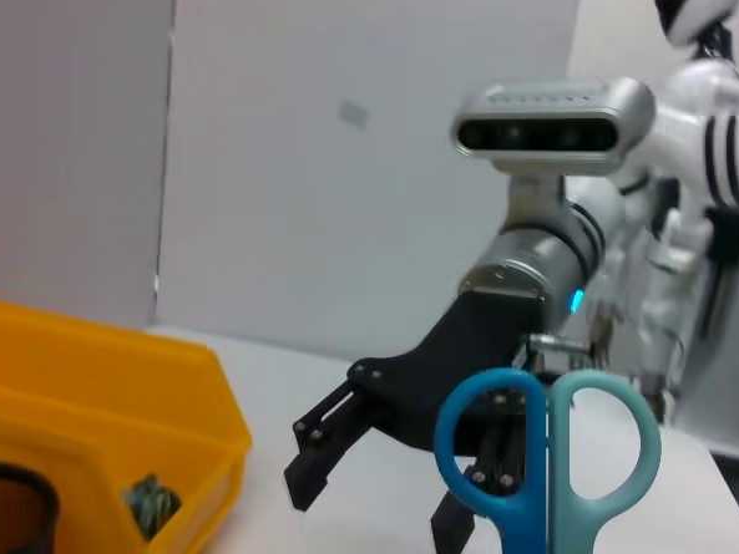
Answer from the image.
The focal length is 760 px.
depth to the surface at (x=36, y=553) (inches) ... 12.6
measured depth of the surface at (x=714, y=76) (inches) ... 69.0
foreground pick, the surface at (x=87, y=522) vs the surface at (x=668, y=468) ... surface at (x=87, y=522)
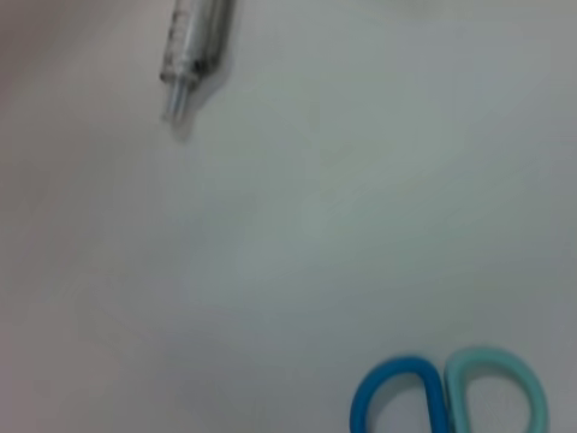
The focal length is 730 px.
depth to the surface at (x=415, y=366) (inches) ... 7.9
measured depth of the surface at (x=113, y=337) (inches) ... 8.5
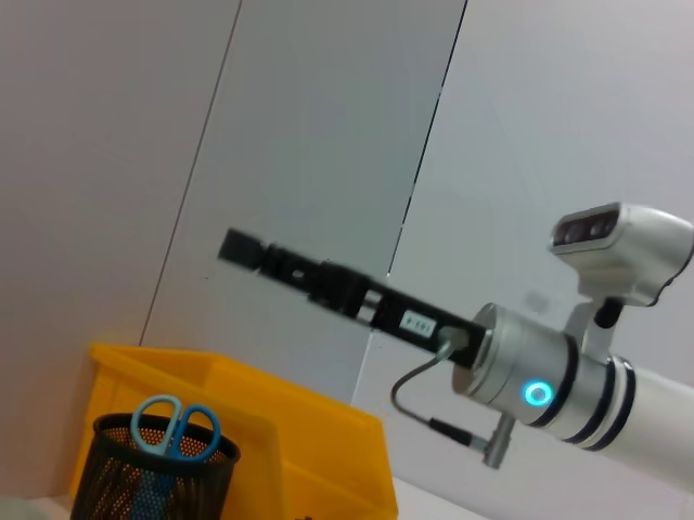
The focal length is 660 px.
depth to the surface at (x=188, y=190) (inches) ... 21.7
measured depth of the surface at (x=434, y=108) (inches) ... 34.6
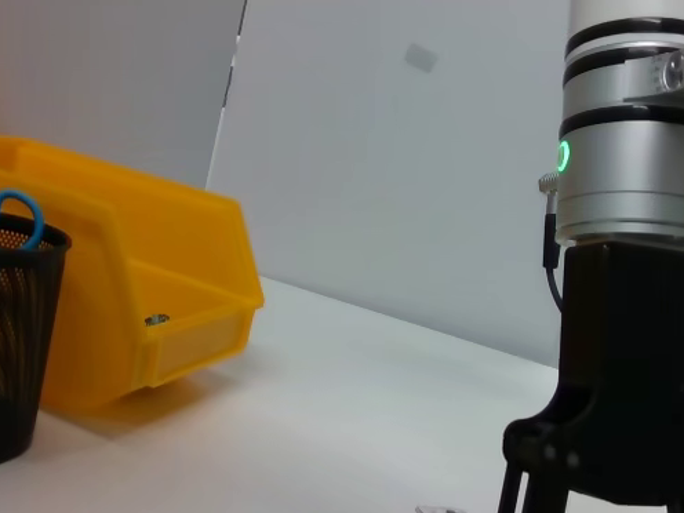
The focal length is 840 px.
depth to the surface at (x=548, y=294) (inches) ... 32.9
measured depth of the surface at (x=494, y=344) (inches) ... 33.7
